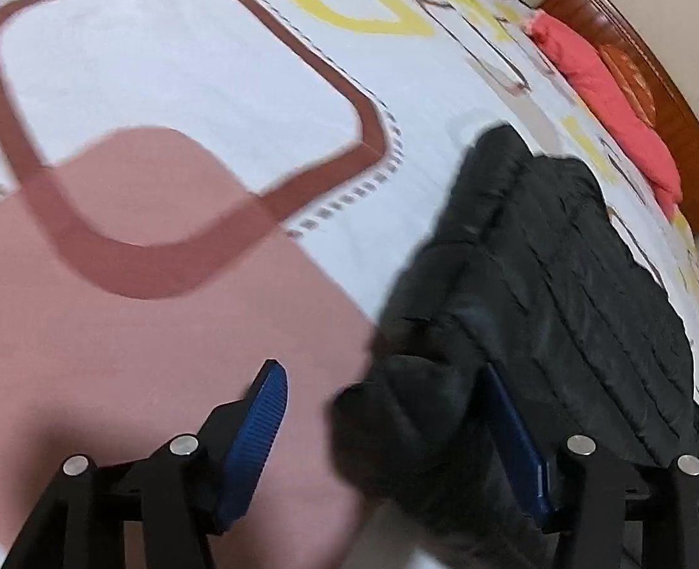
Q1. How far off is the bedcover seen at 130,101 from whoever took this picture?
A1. Around 15.1cm.

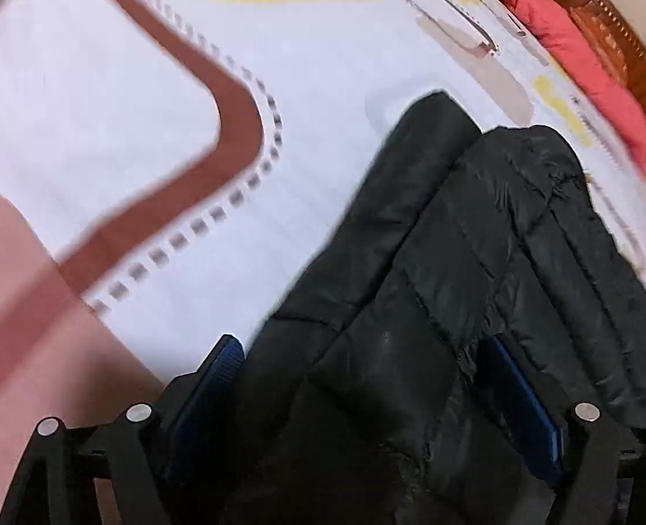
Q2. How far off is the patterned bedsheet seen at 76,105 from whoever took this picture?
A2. Around 12.8cm.

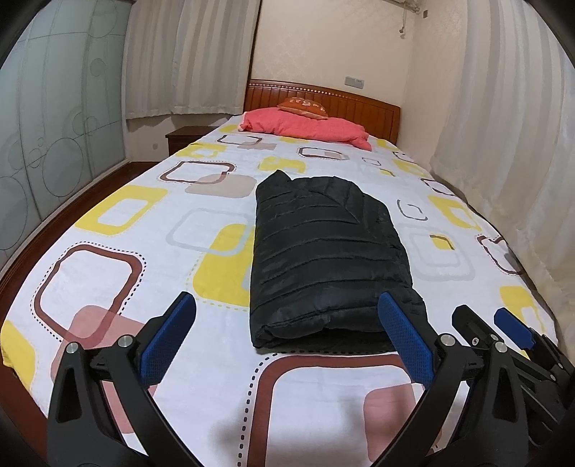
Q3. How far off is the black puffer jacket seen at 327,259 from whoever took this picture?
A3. Around 27.7cm.

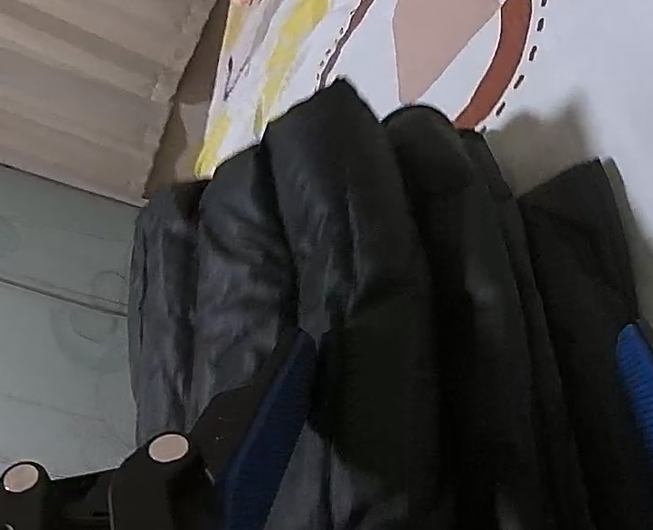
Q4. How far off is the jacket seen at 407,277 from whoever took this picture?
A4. Around 12.3cm.

